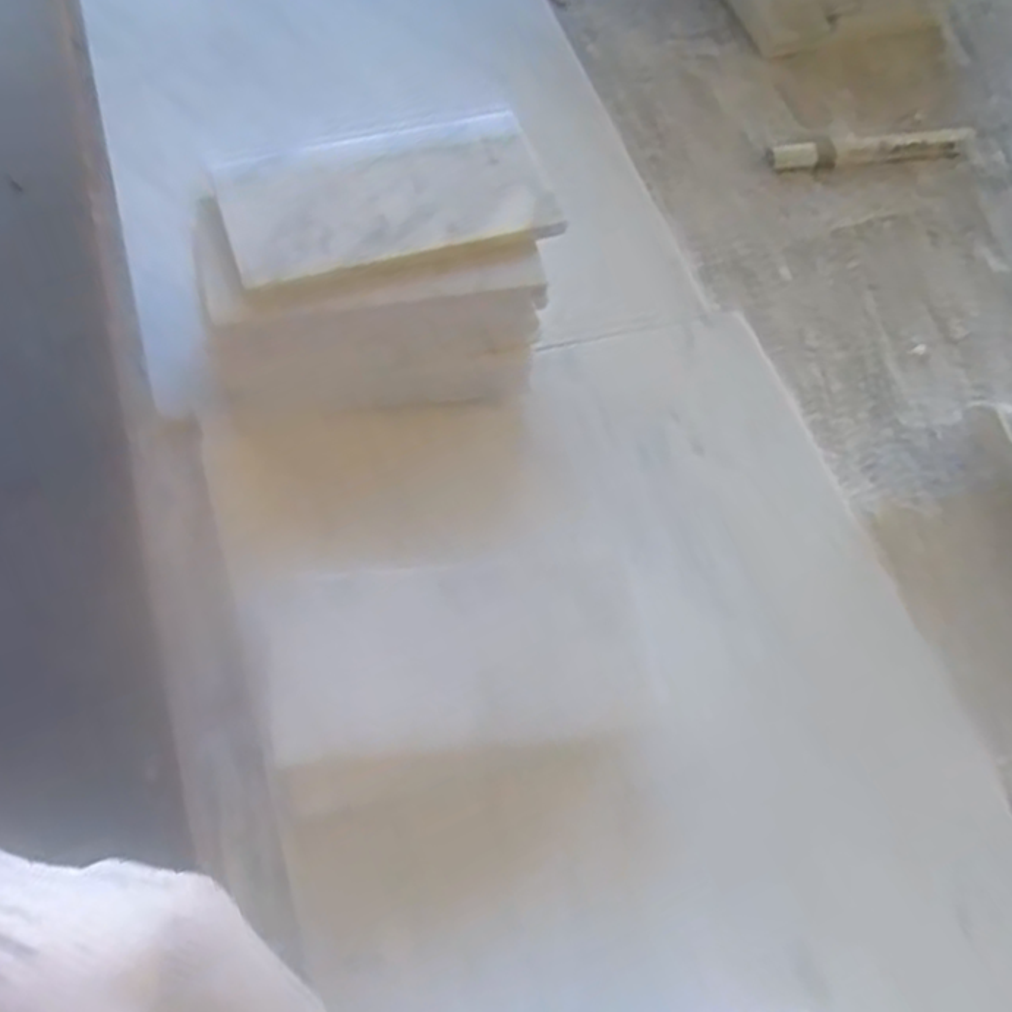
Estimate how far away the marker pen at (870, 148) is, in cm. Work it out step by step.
Edge pixels: (767, 157), (973, 137)
Actual span parallel to the image plane ≈ 13.2 cm
Apparent span = sqrt((973 - 767)^2 + (157 - 137)^2) = 207 px
Focal length ≈ 1060 px
Distance from the camera = focal length * actual span / apparent span = 1060 * 13.2 / 207 = 67.6 cm
